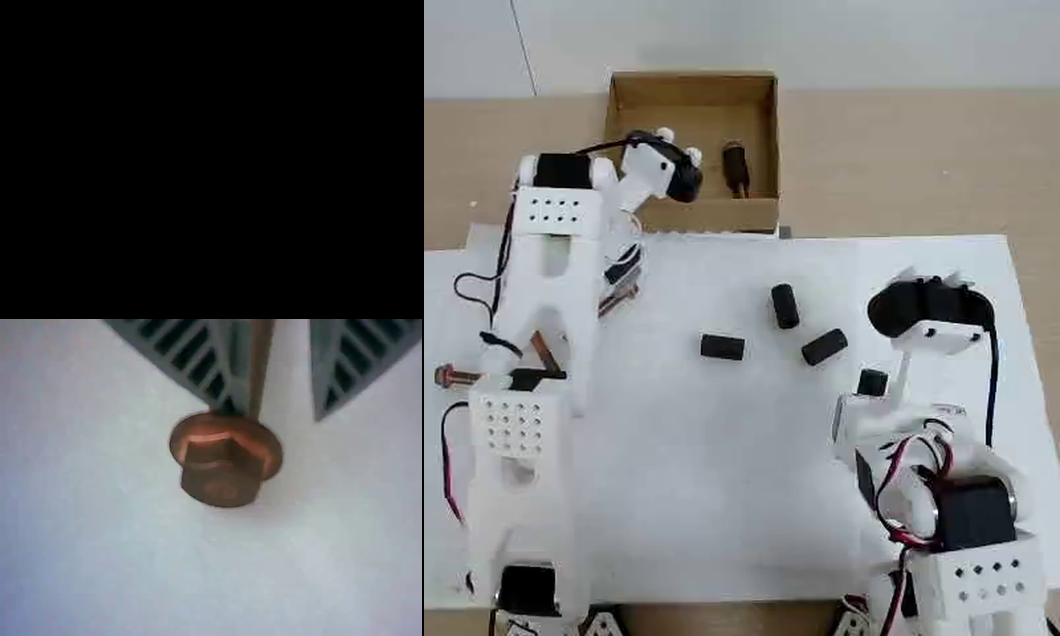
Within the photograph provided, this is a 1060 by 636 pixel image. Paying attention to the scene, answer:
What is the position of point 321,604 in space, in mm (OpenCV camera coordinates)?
(72, 80, 184)

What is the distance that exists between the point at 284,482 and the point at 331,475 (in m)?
0.021

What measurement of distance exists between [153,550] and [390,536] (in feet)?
0.405

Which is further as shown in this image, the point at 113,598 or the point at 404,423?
the point at 113,598

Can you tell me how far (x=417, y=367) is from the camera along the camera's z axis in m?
0.112

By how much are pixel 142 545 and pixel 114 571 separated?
0.083ft

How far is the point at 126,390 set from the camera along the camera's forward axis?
0.113 metres

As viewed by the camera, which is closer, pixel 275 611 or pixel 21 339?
pixel 21 339

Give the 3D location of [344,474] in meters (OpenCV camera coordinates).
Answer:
(0.064, 0.001, 0.136)

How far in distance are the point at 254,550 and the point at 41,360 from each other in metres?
0.128

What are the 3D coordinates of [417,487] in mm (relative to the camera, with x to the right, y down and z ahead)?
(100, 6, 141)

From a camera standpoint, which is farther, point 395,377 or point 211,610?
point 211,610

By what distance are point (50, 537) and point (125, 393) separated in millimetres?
85

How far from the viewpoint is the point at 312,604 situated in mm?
184

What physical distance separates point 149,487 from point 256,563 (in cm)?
7.5

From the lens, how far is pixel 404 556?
165 mm

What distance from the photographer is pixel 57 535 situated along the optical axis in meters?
0.148

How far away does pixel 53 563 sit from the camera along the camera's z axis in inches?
6.22

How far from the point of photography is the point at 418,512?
14.9 cm

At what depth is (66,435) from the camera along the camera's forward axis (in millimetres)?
121

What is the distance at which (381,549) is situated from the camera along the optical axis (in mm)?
162
